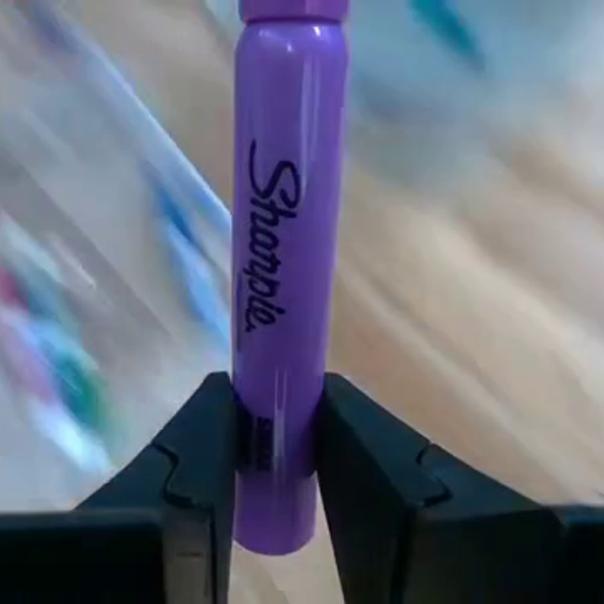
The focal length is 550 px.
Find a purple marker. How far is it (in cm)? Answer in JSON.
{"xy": [292, 44], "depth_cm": 7.3}
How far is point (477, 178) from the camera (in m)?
0.27
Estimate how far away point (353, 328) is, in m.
0.26
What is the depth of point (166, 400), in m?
0.27
